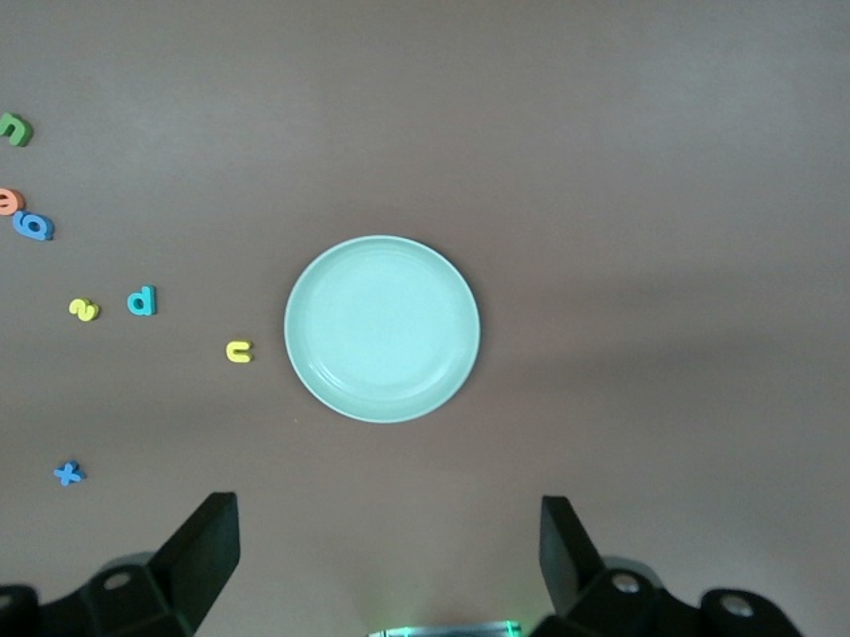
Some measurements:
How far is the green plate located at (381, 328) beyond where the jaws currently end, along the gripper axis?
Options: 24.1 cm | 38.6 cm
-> 38.6 cm
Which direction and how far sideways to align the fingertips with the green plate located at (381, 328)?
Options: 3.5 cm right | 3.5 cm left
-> 3.5 cm left
